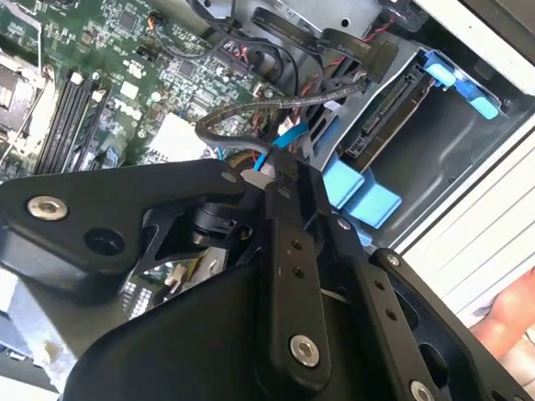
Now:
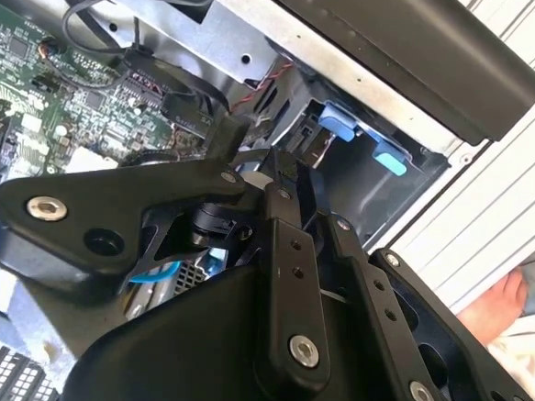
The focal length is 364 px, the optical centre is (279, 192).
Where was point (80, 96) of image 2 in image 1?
[174, 66]
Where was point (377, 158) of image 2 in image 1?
[472, 102]
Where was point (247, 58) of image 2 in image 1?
[346, 21]
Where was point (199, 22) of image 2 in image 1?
out of view
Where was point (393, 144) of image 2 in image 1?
[485, 91]
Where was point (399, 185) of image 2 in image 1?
[482, 134]
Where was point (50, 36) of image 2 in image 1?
[155, 10]
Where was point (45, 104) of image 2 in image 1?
[143, 72]
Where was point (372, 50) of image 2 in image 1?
out of view
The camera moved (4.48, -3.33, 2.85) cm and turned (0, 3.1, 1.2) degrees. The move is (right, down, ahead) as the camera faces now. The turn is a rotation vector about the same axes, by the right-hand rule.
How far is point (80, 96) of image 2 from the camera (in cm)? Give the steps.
In image 1: (174, 66)
Lens distortion: small
Without the rotation = (174, 66) rotated by (0, -3.1, -1.2) degrees = (150, 66)
Shift in x = 150 − 80 = 70 px
Pixels from centre = 150 − 279 = -129 px
Depth = (focal length × move right − pixels from centre × move ahead) ÷ shift = (364 × 4.48 − (-129) × 2.85) ÷ 70 = (1630.72 − (-367.65)) ÷ 70 = 1998.37 ÷ 70 = 28.5 cm
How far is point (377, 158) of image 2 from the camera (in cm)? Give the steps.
In image 1: (472, 102)
Lens distortion: small
Without the rotation = (472, 102) rotated by (0, -3.1, -1.2) degrees = (446, 101)
Shift in x = 446 − 377 = 69 px
Pixels from centre = 446 − 279 = 167 px
Depth = (focal length × move right − pixels from centre × move ahead) ÷ shift = (364 × 4.48 − 167 × 2.85) ÷ 69 = (1630.72 − 475.95) ÷ 69 = 1154.77 ÷ 69 = 16.7 cm
